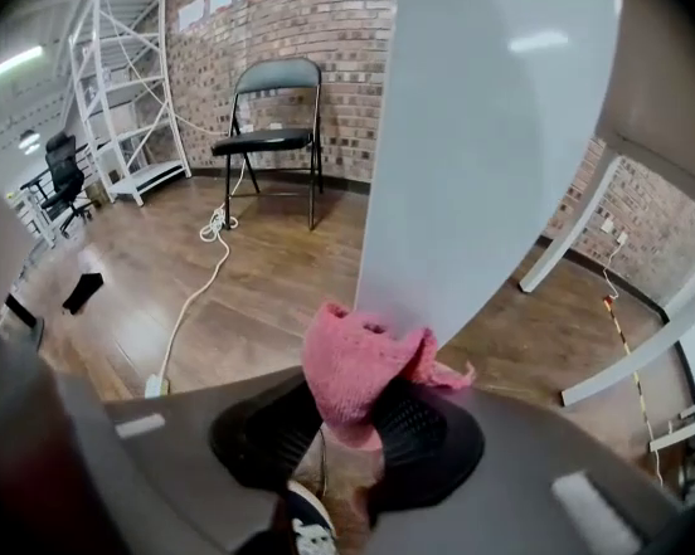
Query: Distance of the cloth @ (x=359, y=366) relative to the surface at (x=179, y=346)?
Result: Around 666 mm, point to point.
Query: Determine whether the surface at (x=344, y=115) is positioned farther from the camera than the cloth @ (x=359, y=366). (Y/N)
Result: Y
Query: camera to the surface at (x=375, y=116) longer than camera to the surface at (x=320, y=296)? (Y/N)
Result: Y
